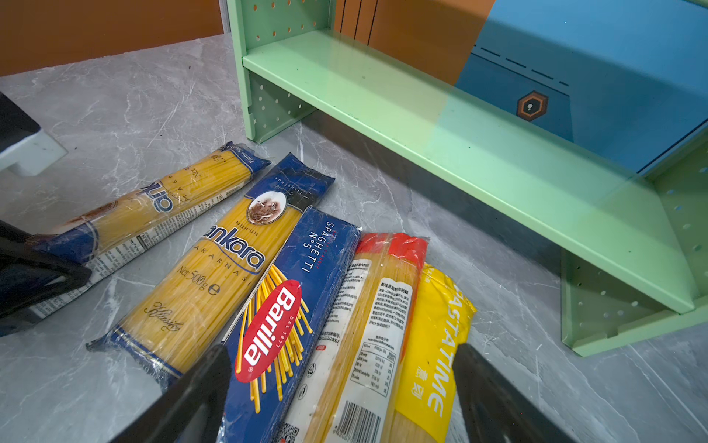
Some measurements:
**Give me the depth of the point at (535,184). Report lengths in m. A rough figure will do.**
The depth is 0.26 meters.

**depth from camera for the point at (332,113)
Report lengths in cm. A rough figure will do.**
The point at (332,113) sits about 28 centimeters away.

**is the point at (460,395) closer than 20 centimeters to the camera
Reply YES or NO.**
YES

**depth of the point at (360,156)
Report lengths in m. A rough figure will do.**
0.44 meters from the camera.

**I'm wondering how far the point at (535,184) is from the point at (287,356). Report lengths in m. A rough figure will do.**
0.28 meters

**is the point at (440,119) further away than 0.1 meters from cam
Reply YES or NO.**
YES

